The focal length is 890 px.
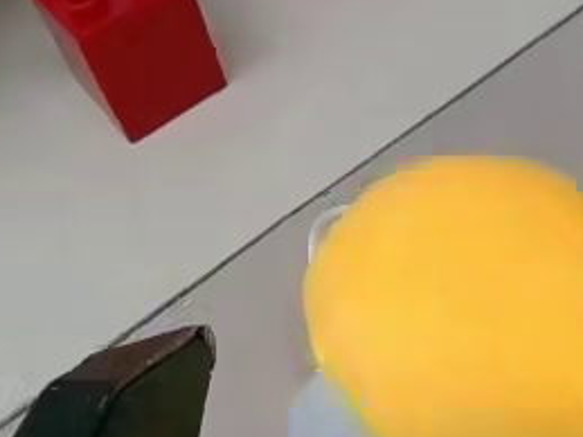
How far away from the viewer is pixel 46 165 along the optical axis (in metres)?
0.25

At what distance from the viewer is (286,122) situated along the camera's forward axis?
0.791 ft

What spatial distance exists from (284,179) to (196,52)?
0.04 metres

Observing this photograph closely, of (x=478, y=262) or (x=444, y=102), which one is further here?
(x=444, y=102)

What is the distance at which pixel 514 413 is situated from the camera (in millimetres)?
137

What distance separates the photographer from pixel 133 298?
21.9cm

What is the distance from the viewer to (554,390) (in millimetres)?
136

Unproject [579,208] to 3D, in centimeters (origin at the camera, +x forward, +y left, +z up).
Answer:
(16.2, -5.4, 0.2)

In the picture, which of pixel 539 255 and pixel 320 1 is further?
pixel 320 1

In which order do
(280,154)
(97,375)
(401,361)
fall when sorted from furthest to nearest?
(280,154) > (401,361) > (97,375)

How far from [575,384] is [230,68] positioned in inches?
5.91

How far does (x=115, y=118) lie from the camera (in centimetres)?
23.8

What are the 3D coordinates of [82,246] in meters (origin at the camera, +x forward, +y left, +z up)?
(0.231, 0.051, -0.008)

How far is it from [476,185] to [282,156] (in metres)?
0.08

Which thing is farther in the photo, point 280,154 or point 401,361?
point 280,154

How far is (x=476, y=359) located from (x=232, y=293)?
0.08 metres

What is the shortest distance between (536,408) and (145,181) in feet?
0.44

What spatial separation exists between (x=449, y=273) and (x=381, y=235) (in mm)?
17

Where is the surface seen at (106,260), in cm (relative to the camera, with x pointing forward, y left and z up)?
(22.7, 4.4, -1.1)

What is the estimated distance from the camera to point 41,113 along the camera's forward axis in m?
0.26

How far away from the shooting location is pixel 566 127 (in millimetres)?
224

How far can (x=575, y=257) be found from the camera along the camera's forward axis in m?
0.15

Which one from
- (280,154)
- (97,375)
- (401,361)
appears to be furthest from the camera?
(280,154)
